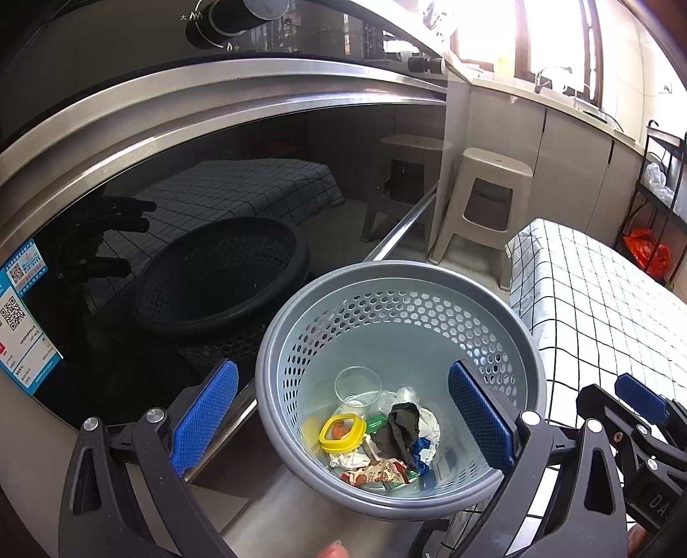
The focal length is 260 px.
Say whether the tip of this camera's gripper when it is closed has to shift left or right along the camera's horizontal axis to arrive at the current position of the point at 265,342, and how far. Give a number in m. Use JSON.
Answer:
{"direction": "left", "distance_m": 0.067}

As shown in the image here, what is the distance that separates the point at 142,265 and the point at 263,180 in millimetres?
377

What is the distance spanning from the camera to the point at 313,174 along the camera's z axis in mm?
641

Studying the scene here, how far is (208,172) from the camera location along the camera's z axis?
76.6cm

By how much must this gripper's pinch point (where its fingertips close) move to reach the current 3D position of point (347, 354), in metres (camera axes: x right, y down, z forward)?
(0.005, 0.057, 0.223)

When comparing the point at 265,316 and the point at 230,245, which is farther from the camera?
the point at 230,245

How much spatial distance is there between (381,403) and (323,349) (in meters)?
0.161

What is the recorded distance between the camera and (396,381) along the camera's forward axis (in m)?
0.400

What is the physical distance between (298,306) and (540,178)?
3.954 ft

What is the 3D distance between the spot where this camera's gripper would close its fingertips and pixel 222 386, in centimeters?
6.2

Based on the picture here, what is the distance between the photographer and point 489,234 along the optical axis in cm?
85.2

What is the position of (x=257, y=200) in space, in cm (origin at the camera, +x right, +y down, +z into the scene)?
(-18.8, -19.0, 53.0)

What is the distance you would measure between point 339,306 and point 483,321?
6.69 inches

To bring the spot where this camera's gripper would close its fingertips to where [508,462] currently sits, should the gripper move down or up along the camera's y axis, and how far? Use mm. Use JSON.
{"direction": "down", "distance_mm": 17}

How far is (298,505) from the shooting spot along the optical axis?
41.3 cm

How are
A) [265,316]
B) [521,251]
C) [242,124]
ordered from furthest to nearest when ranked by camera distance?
[521,251] > [265,316] > [242,124]

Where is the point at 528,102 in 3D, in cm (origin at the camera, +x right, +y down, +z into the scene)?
(76.8, -77.2, 68.0)

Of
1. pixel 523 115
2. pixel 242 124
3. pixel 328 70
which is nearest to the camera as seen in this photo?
pixel 242 124

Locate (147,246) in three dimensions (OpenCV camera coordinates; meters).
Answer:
(-0.394, -0.082, 0.415)

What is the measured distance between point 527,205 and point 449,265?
1.350 ft

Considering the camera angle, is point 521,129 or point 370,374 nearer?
point 370,374

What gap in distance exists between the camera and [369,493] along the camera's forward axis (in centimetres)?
13.0

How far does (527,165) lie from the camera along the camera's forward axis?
2.813 ft

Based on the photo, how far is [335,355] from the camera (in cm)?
33.8

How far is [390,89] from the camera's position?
30.3 centimetres

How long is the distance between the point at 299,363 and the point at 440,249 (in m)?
0.876
